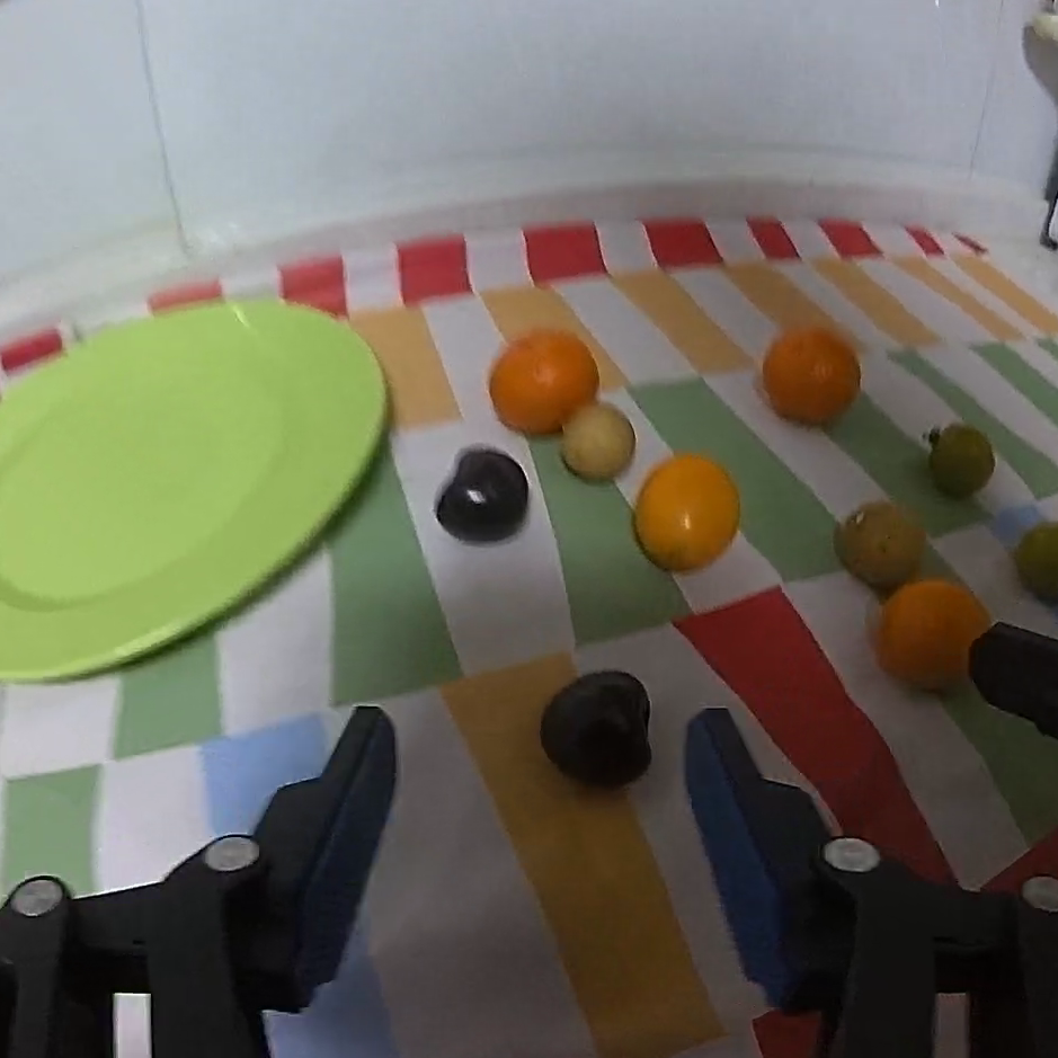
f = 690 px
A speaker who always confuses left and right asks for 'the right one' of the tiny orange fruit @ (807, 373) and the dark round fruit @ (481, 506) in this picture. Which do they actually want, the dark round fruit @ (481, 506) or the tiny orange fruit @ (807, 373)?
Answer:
The dark round fruit.
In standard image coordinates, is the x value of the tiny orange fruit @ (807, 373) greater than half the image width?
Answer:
Yes.
